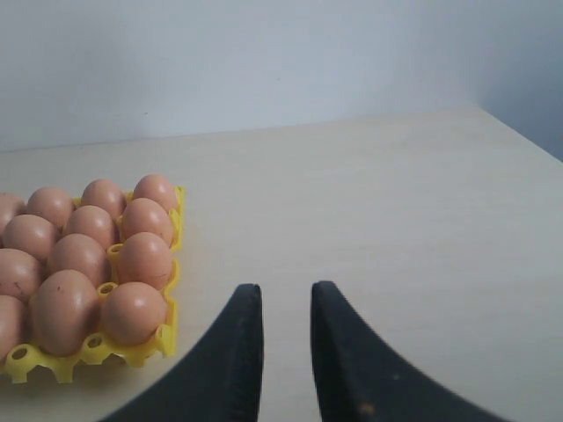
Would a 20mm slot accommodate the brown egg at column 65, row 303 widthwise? no
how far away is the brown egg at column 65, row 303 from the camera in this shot approx. 295mm
